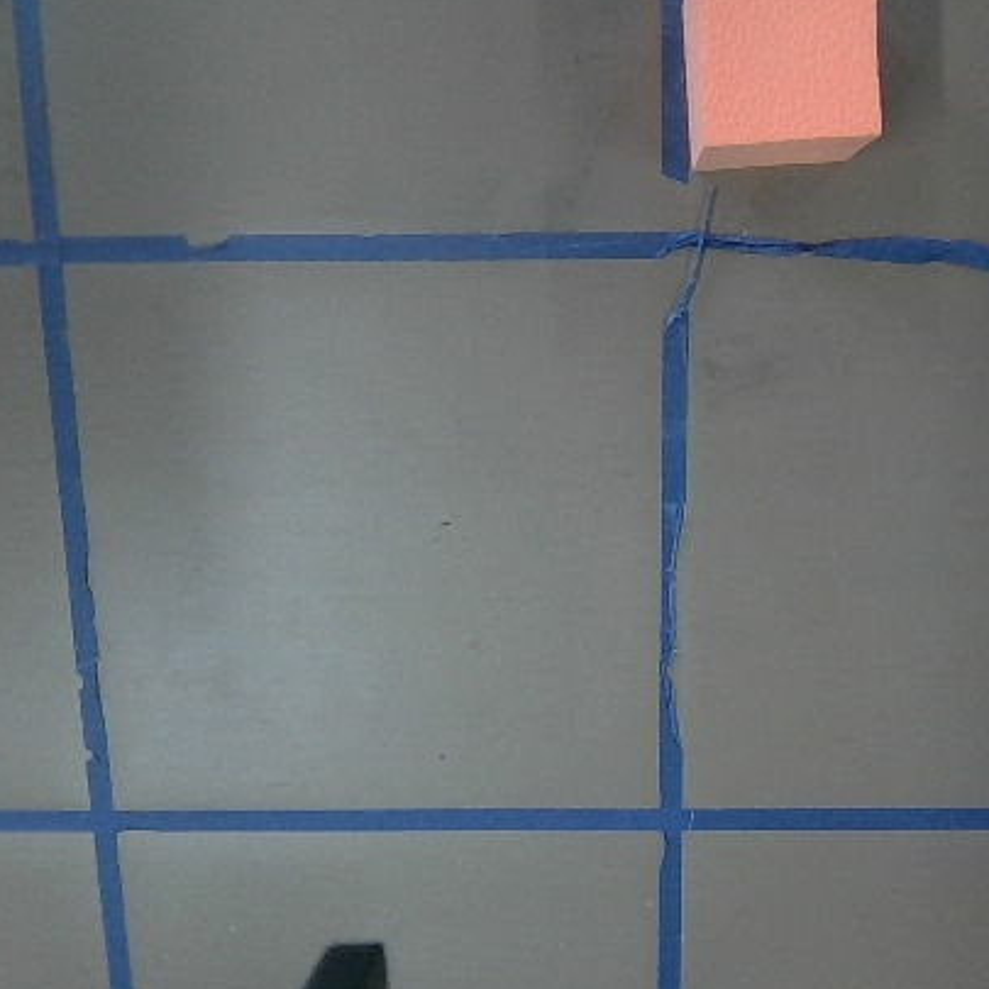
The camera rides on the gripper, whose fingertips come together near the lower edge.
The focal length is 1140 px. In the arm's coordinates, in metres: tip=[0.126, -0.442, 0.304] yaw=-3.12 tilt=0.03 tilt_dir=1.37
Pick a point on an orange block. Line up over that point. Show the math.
Orange block: pixel (780, 37)
Spot straight below the gripper: (677, 588)
Error right in the picture ≈ 0.035 m
Error up in the picture ≈ 0.192 m
Picture right, in the arm's axes = (cos(yaw), sin(yaw)) = (cos(-3.12), sin(-3.12)) = (-1.000, -0.022)
Picture up, in the arm's axes = (-sin(yaw), cos(yaw)) = (0.022, -1.000)
Move = error right × picture right + error up × picture up = 0.035 × (-1.000, -0.022) + 0.192 × (0.022, -1.000) = (-0.031, -0.193) m
Goal = tip + move = (0.126, -0.442) + (-0.031, -0.193) = (0.095, -0.635) m
Length of the move = √((-0.031)² + (-0.193)²) = 0.195 m
Lined up before moving (within 0.02 m)? 0.195 ≥ 0.02, so no
